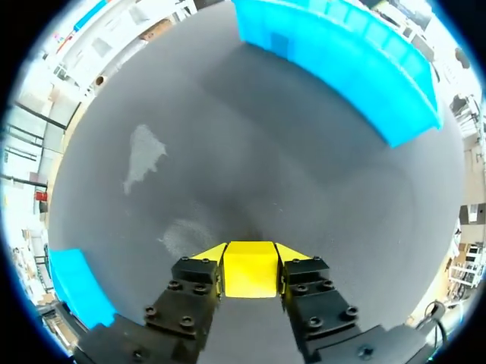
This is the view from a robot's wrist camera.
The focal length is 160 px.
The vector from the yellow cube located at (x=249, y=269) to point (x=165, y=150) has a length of 12.4 cm.
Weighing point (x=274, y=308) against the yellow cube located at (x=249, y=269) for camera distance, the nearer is the yellow cube located at (x=249, y=269).
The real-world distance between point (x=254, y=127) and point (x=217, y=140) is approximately 3.3 cm.
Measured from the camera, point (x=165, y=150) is 13.3 cm away.
